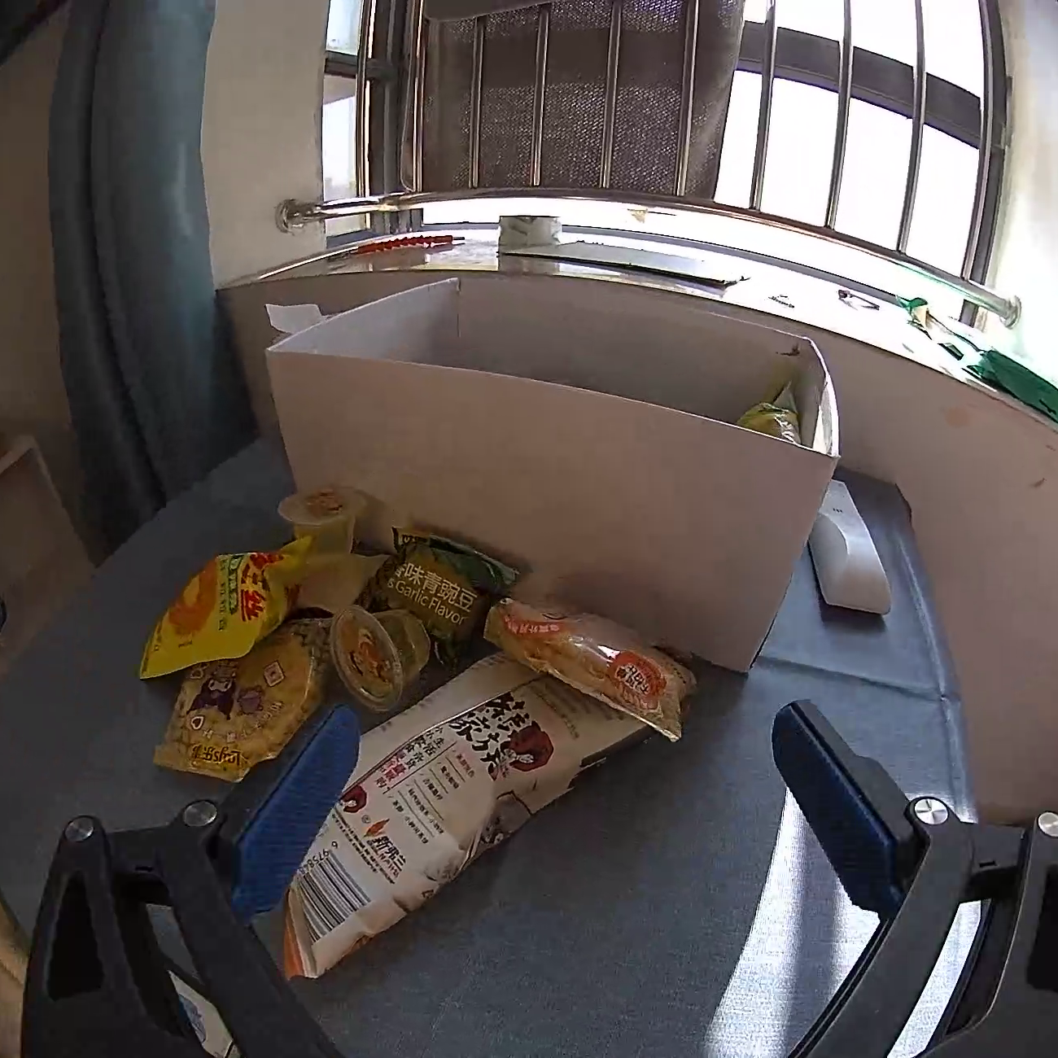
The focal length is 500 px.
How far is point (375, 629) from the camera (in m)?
0.191
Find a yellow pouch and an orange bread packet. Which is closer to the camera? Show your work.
Yellow pouch: pixel (216, 607), depth ≈ 19.8 cm
Orange bread packet: pixel (595, 660), depth ≈ 15.4 cm
Depths: 15.4 < 19.8
Answer: orange bread packet
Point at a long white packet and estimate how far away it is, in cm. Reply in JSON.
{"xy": [448, 798], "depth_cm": 14.3}
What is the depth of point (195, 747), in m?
0.163
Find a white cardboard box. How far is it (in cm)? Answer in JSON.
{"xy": [554, 489], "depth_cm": 20.7}
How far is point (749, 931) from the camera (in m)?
0.139
